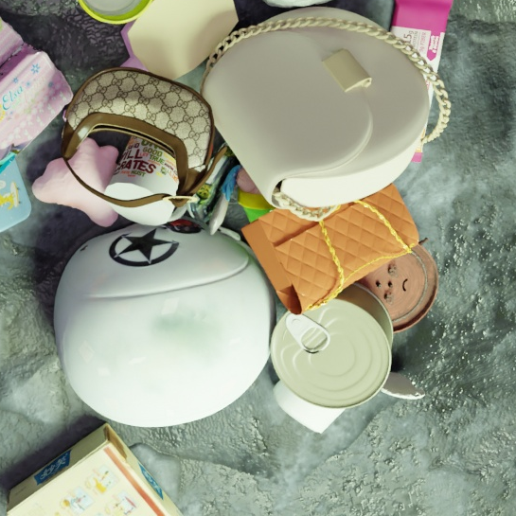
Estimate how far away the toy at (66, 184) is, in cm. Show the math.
Edge pixels: (94, 139), (94, 223)
Physical size: about 9.3 cm
Size in the image = 223 - 139 = 84 px
Focal length: about 870 px
Depth = focal length * physical size / size in the image = 870 * 9.3 / 84 = 96.3 cm
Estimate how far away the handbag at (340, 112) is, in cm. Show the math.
Edge pixels: (241, 164), (417, 52)
Physical size: about 22.0 cm
Size in the image = sqrt((417 - 241)^2 + (164 - 52)^2) = 209 px
Depth = focal length * physical size / size in the image = 870 * 22.0 / 209 = 91.6 cm
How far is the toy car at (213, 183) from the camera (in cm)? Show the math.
Edge pixels: (232, 151), (195, 221)
Physical size: about 8.9 cm
Size in the image = sqrt((232 - 195)^2 + (221 - 151)^2) = 79 px
Depth = focal length * physical size / size in the image = 870 * 8.9 / 79 = 98.0 cm
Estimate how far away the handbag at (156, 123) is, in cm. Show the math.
Edge pixels: (61, 137), (216, 138)
Physical size: about 15.9 cm
Size in the image = sqrt((216 - 61)^2 + (138 - 137)^2) = 155 px
Depth = focal length * physical size / size in the image = 870 * 15.9 / 155 = 89.2 cm
